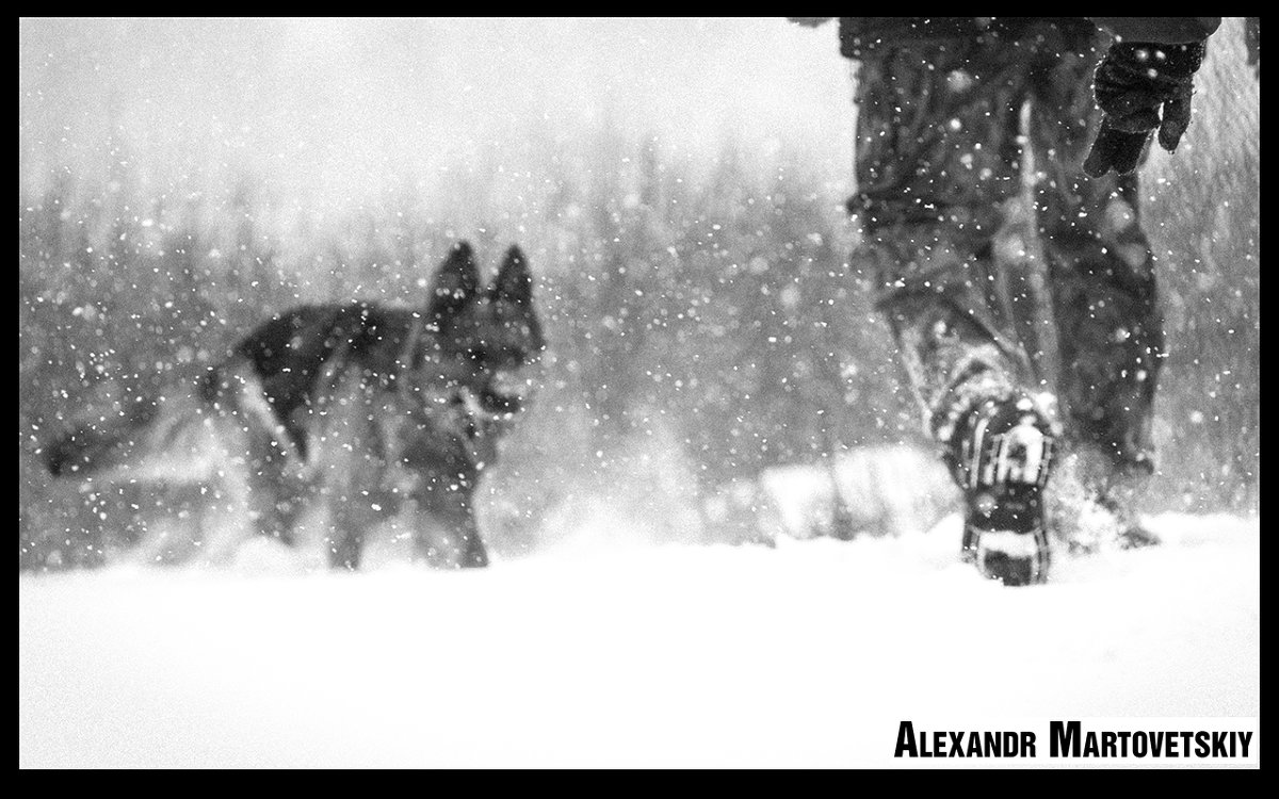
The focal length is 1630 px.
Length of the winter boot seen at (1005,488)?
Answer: 0.26 m.
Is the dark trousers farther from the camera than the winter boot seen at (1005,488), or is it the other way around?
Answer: The dark trousers.
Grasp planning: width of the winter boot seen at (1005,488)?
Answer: 0.11 m.
